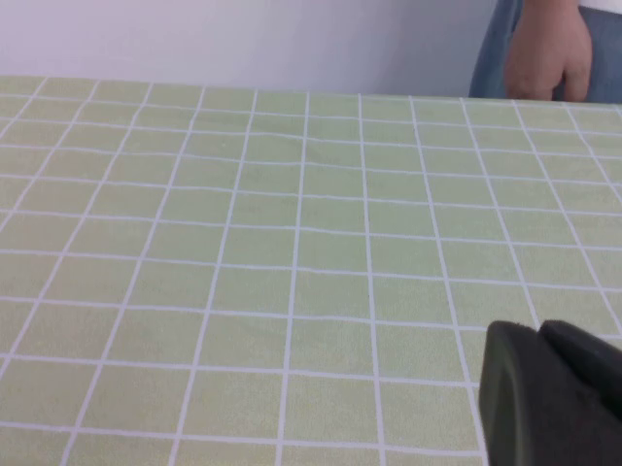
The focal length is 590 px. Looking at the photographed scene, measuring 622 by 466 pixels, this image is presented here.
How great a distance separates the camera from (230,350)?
380 mm

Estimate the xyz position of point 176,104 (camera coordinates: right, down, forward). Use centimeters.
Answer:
(-14.1, -14.8, 63.5)

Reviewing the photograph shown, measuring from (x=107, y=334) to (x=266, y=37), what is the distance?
52.5 centimetres

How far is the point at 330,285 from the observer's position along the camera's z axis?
425mm

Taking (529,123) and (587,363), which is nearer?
(587,363)

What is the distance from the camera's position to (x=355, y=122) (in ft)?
1.97

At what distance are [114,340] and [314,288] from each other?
14.0cm

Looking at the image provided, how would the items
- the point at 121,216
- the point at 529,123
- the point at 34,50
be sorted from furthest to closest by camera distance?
the point at 34,50 → the point at 529,123 → the point at 121,216

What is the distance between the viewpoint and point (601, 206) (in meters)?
0.50

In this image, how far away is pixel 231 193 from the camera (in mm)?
509

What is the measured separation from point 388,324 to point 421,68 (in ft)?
1.76

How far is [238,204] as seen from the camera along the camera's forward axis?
496 mm

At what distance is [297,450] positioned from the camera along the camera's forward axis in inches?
12.99

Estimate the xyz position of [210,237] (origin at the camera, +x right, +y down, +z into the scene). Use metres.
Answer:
(-0.077, -0.003, 0.465)

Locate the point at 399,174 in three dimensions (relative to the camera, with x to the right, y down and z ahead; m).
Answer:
(0.084, -0.061, 0.532)

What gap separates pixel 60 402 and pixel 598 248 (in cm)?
39.9

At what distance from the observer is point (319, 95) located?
25.21 inches

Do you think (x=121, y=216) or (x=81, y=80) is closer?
(x=121, y=216)

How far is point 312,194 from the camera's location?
0.51 m

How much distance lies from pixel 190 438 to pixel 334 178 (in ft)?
0.89

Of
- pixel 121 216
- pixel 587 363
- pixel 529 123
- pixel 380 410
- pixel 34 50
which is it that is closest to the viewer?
pixel 587 363

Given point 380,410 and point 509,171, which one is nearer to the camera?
point 380,410

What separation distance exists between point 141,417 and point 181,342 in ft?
0.19
